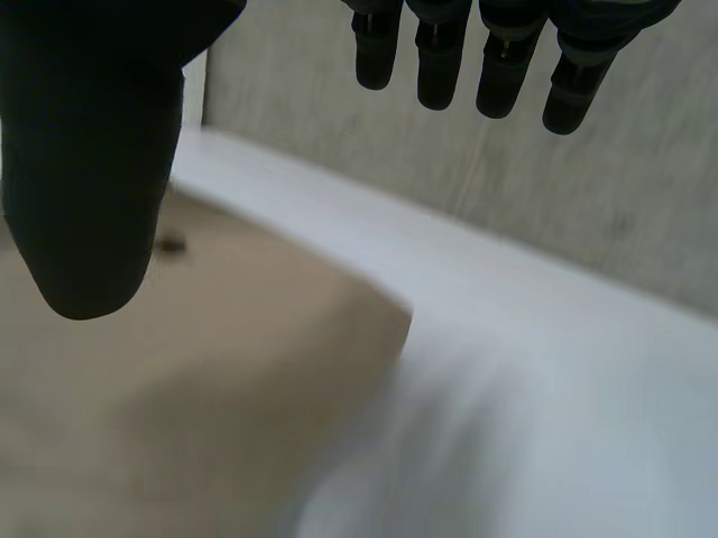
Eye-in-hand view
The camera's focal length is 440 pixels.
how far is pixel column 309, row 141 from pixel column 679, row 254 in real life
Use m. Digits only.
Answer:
0.580
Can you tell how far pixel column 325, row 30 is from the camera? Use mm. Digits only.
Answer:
719
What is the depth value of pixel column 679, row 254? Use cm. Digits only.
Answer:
52.7
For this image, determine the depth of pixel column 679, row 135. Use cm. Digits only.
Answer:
50.1
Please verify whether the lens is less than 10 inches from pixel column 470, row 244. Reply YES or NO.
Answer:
NO.
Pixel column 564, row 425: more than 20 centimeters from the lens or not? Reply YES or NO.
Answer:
YES.
